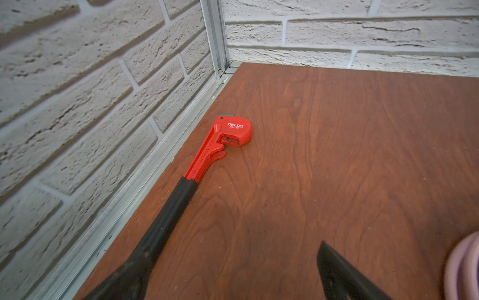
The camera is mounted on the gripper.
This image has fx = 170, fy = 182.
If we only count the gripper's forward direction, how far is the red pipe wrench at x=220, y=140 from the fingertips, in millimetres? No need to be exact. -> 160 mm
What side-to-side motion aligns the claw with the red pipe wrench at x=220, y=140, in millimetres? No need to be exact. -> 19 mm to the left
